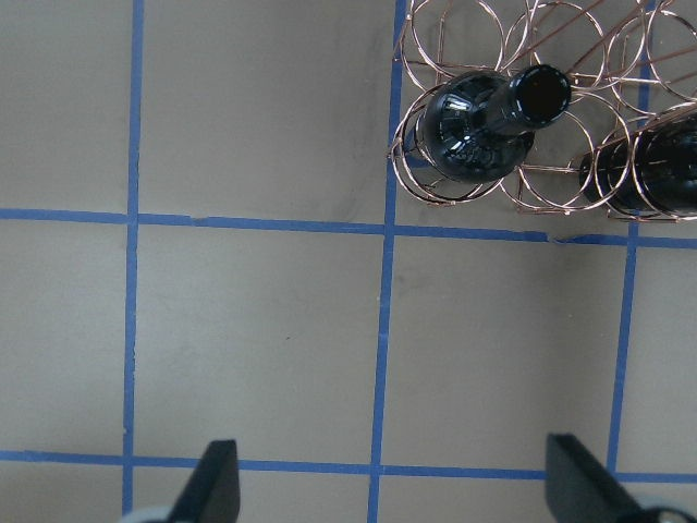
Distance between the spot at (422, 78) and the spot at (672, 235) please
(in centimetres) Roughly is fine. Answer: 29 cm
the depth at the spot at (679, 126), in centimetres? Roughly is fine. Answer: 35 cm
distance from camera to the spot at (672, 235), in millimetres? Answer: 493 mm
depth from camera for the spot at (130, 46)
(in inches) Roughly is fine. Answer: 19 in
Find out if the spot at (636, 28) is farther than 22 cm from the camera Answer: Yes
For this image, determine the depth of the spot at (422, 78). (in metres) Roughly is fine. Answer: 0.48 m
